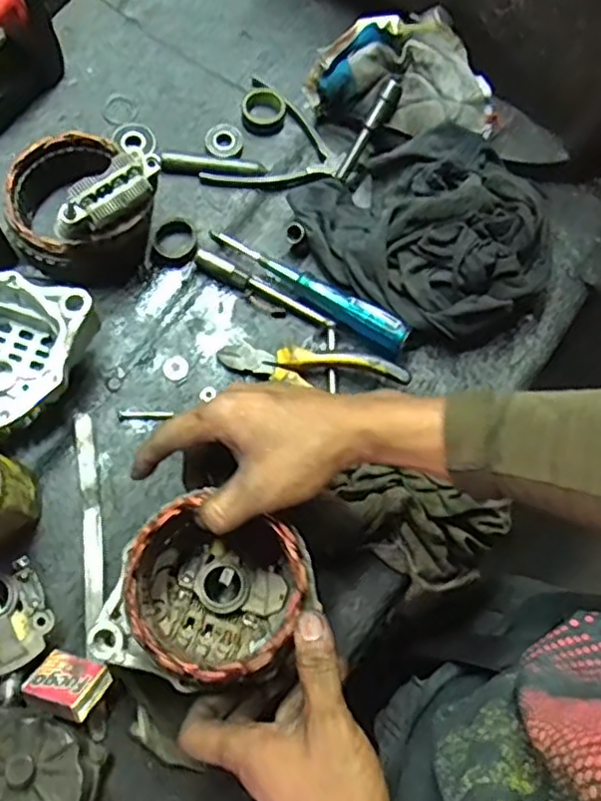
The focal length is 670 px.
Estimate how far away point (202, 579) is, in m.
0.40
